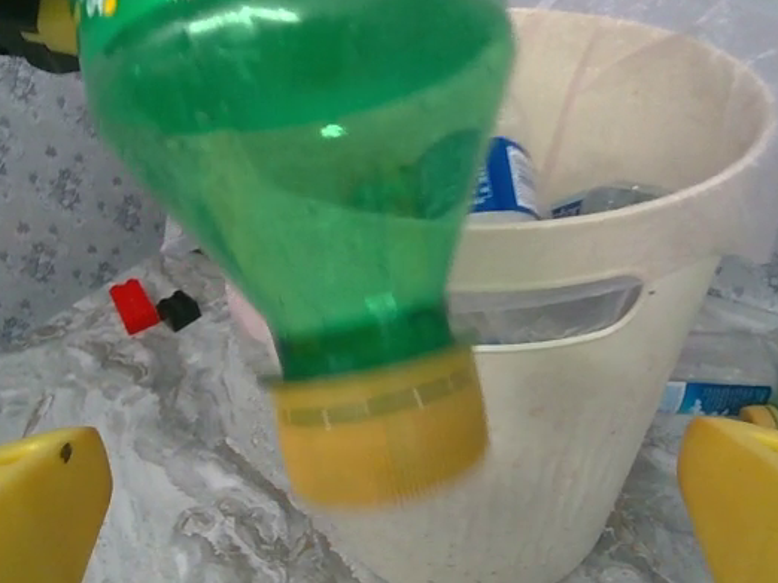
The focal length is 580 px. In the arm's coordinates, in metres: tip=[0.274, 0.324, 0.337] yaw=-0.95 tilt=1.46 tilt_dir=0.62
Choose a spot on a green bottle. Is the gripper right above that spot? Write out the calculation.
Green bottle: pixel (298, 48)
Spot straight below the gripper: (394, 452)
Gap right in the image ≈ -0.006 m
Gap up in the image ≈ 0.007 m
Image right, in the arm's axes = (cos(yaw), sin(yaw)) = (cos(-0.95), sin(-0.95)) = (0.582, -0.813)
Image up, in the arm's axes = (-sin(yaw), cos(yaw)) = (0.813, 0.582)
Move = gap right * image right + gap up * image up = -0.006 * (0.582, -0.813) + 0.007 * (0.813, 0.582) = (0.002, 0.009) m
New position = tip + move = (0.274, 0.324) + (0.002, 0.009) = (0.276, 0.333) m
Distance to move = sqrt(0.002^2 + 0.009^2) = 0.009 m
Lined up (within 0.02 m)? 0.009 < 0.02, so yes
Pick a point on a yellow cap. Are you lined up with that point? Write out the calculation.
Yellow cap: pixel (371, 439)
Spot straight below the gripper: (394, 452)
Gap right in the image ≈ -0.003 m
Gap up in the image ≈ -0.010 m (as if seen from straight overhead; perspective puts the point's pixel above the landing spot)
Image right, in the arm's axes = (cos(yaw), sin(yaw)) = (cos(-0.95), sin(-0.95)) = (0.582, -0.813)
Image up, in the arm's axes = (-sin(yaw), cos(yaw)) = (0.813, 0.582)
Move = gap right * image right + gap up * image up = -0.003 * (0.582, -0.813) + (-0.010) * (0.813, 0.582) = (-0.010, -0.003) m
New position = tip + move = (0.274, 0.324) + (-0.010, -0.003) = (0.264, 0.321) m
Distance to move = sqrt((-0.010)^2 + (-0.003)^2) = 0.010 m
Lined up (within 0.02 m)? 0.010 < 0.02, so yes
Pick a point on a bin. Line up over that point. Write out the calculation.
Bin: pixel (672, 115)
Spot straight below the gripper: (394, 452)
Gap right in the image ≈ 0.156 m
Gap up in the image ≈ 0.246 m
Image right, in the arm's axes = (cos(yaw), sin(yaw)) = (cos(-0.95), sin(-0.95)) = (0.582, -0.813)
Image up, in the arm's axes = (-sin(yaw), cos(yaw)) = (0.813, 0.582)
Move = gap right * image right + gap up * image up = 0.156 * (0.582, -0.813) + 0.246 * (0.813, 0.582) = (0.291, 0.016) m
New position = tip + move = (0.274, 0.324) + (0.291, 0.016) = (0.565, 0.340) m
Distance to move = sqrt(0.291^2 + 0.016^2) = 0.291 m
Lined up before the move (within 0.02 m)? 0.291 >= 0.02, so no
